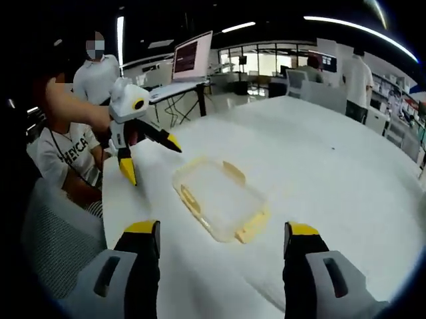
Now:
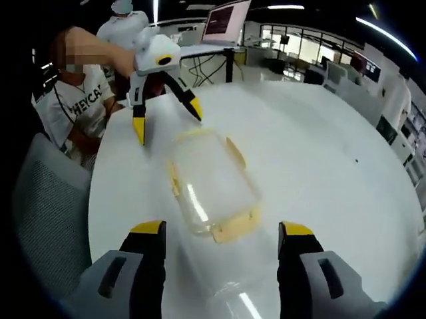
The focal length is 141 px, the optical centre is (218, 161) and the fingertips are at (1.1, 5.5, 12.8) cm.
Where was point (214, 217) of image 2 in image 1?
[234, 224]
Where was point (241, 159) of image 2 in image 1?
[241, 175]
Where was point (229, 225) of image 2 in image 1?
[249, 224]
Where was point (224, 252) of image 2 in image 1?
[252, 248]
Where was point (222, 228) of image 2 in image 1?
[245, 229]
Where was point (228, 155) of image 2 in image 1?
[227, 175]
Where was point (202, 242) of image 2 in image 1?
[231, 247]
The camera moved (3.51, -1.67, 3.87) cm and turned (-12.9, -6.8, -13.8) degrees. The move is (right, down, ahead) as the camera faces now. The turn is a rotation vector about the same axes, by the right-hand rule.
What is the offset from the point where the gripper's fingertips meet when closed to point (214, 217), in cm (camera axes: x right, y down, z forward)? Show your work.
Match in image 1: (234, 224)
Lens distortion: small
Corrected for the turn = (234, 224) rotated by (12.9, 6.8, 13.8) degrees = (238, 193)
Disparity in x = 238 − 214 = 24 px
Pixels from centre = 238 − 218 = 20 px
Depth = (focal length × move right − pixels from centre × move ahead) ÷ disparity = (141 × 3.51 − 20 × 3.87) ÷ 24 = (494.91 − 77.4) ÷ 24 = 417.51 ÷ 24 = 17.4 cm
Right of the camera ≈ -0.5 cm
Down from the camera ≈ 7.3 cm
Offset = (right, down, depth) − fingertips = (-0.5, 7.3, 17.4) − (1.1, 5.5, 12.8) = (-1.6, 1.8, 4.6) cm
Would closing now pinch that exact spot? no
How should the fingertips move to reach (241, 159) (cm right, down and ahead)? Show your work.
Match in image 1: (241, 175)
Lens distortion: small
Corrected for the turn = (241, 175) rotated by (12.9, 6.8, 13.8) degrees = (258, 151)
Disparity in x = 258 − 241 = 17 px
Pixels from centre = 258 − 218 = 40 px
Depth = (focal length × move right − pixels from centre × move ahead) ÷ disparity = (141 × 3.51 − 40 × 3.87) ÷ 17 = (494.91 − 154.8) ÷ 17 = 340.11 ÷ 17 = 20.0 cm
Right of the camera ≈ 3.4 cm
Down from the camera ≈ -0.4 cm
Offset = (right, down, depth) − fingertips = (3.4, -0.4, 20.0) − (1.1, 5.5, 12.8) = (2.3, -5.9, 7.2) cm
Would closing now pinch that exact spot? no
